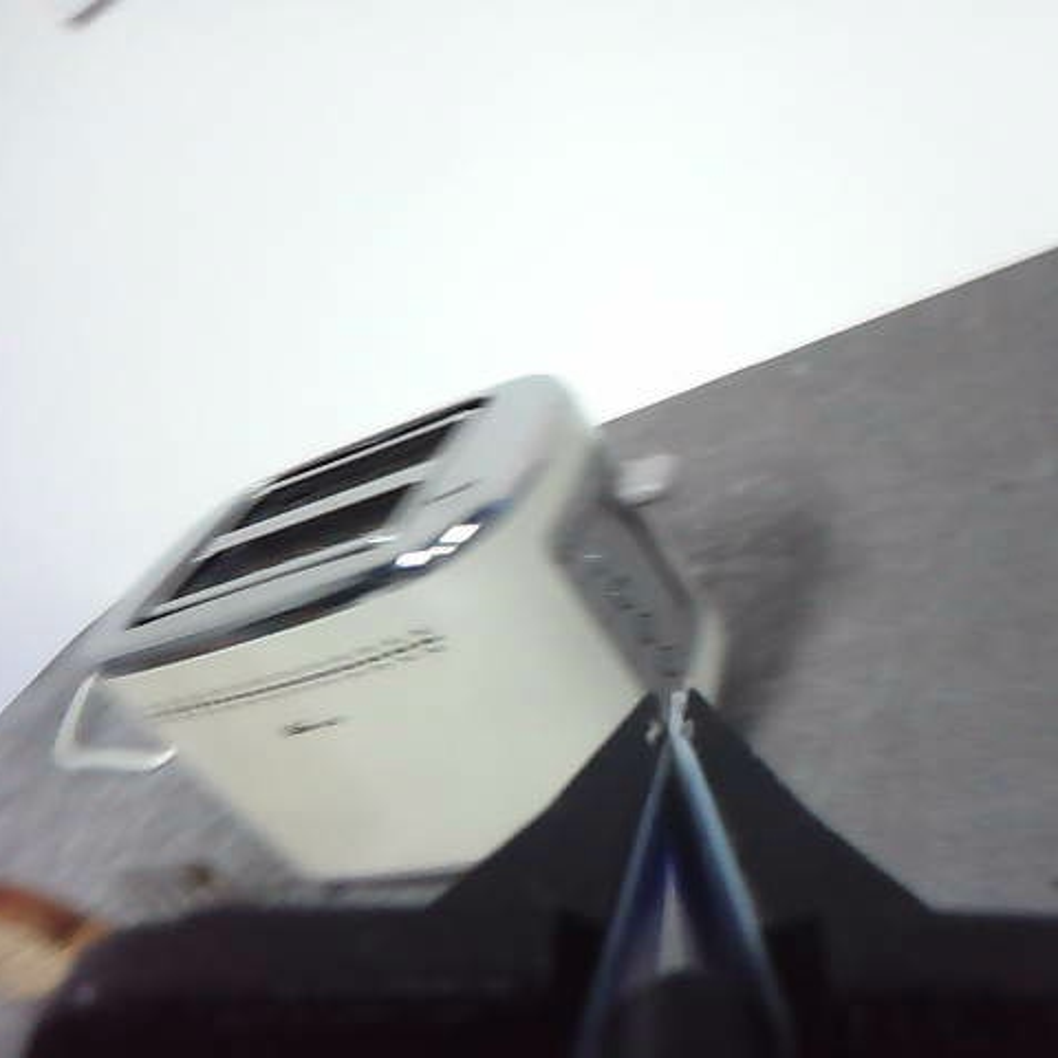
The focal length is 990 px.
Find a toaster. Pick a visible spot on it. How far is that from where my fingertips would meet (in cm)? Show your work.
Where the fingertips would meet: at (680, 764), depth ≈ 12.3 cm
Toaster: at (393, 644), depth ≈ 38.1 cm
Forward = object depth - fingertip depth = 38.1 - 12.3 = 25.8 cm
Right of the fingertips ≈ -10.8 cm
Down from the fingertips ≈ 1.6 cm
Distance = sqrt(forward^2 + right^2 + down^2) = sqrt(25.8^2 + (-10.8)^2 + 1.6^2) = 28.0 cm
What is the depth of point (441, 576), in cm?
36.2
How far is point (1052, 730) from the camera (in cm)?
39.3
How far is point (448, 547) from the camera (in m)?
0.36
